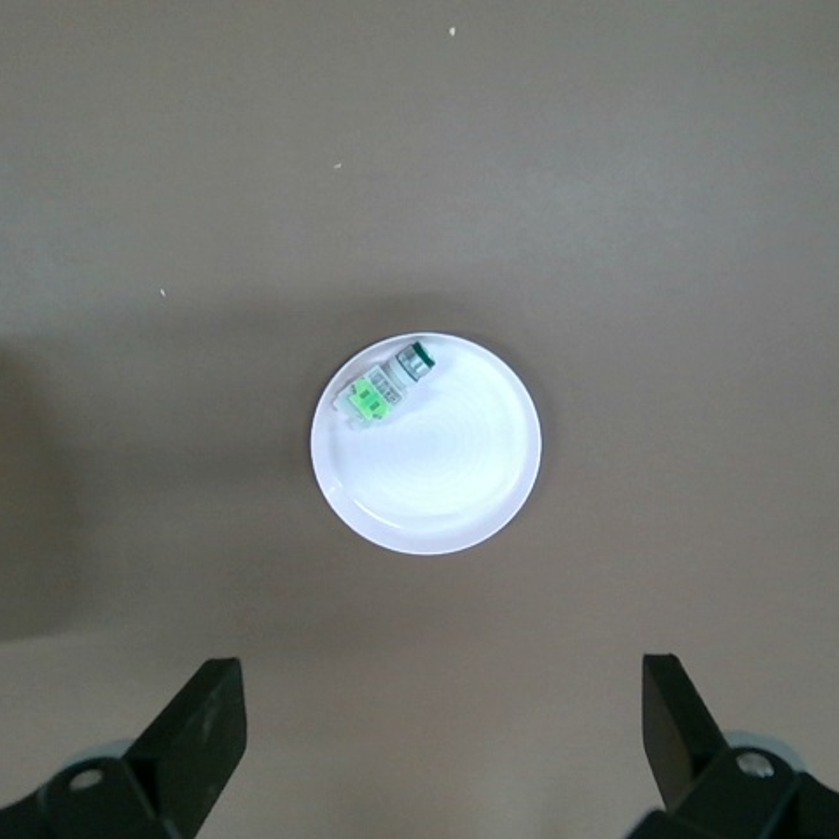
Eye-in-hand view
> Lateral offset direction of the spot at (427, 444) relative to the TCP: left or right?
Left.
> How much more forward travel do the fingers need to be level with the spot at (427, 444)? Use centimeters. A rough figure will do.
40 centimetres.
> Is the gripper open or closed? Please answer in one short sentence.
The gripper is open.
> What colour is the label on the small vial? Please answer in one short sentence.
The label on the vial is bright green and white.
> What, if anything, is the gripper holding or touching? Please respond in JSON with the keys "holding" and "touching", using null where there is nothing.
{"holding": null, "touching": null}
